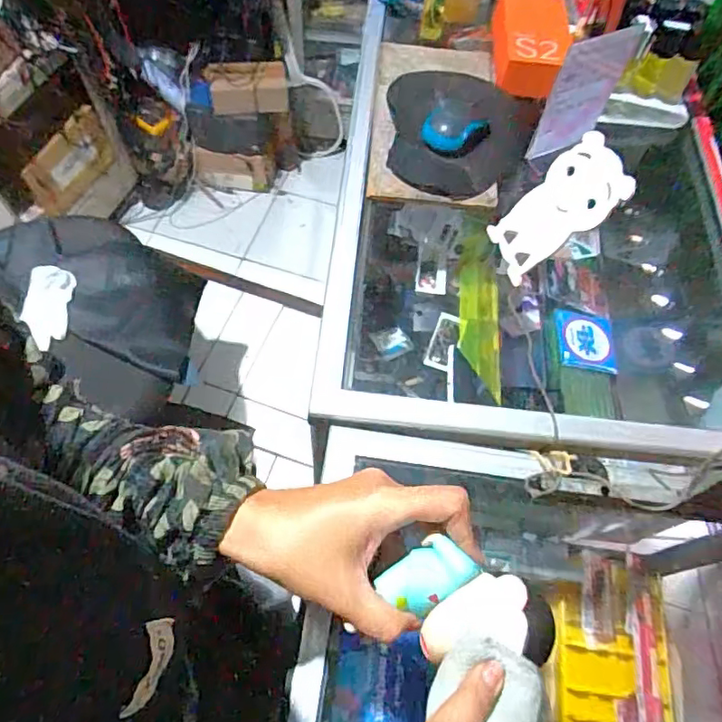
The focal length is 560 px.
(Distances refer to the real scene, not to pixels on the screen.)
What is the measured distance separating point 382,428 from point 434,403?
0.057m

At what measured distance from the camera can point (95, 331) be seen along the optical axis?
103.1cm

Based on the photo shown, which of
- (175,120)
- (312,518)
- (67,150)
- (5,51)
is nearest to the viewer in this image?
(312,518)

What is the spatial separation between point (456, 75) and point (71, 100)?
114.4 cm

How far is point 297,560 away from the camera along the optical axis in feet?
1.031

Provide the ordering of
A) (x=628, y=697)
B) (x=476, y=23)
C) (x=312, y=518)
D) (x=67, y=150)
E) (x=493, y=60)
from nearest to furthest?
(x=312, y=518), (x=628, y=697), (x=493, y=60), (x=476, y=23), (x=67, y=150)

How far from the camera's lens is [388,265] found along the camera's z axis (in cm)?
86.0

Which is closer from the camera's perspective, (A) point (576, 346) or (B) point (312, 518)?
(B) point (312, 518)

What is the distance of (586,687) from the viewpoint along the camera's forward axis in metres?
0.722

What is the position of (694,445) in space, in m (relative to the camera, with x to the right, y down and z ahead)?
(0.316, 0.080, 0.535)

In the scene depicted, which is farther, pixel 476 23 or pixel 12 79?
pixel 12 79

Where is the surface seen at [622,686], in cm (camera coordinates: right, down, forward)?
(33.0, 41.1, 71.3)

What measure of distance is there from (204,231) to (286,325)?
495mm

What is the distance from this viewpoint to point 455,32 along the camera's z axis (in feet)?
2.935

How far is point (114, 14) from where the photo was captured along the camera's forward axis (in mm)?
1454

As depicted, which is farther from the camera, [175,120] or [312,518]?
[175,120]

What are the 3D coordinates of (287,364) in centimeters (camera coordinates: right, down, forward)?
(-20.5, 0.9, 156.8)

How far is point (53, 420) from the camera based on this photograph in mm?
339

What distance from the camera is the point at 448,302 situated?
779mm

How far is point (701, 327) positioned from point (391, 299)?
1.779 feet

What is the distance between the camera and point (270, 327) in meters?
1.618

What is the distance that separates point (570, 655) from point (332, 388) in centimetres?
51.0

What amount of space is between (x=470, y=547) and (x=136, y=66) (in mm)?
1731
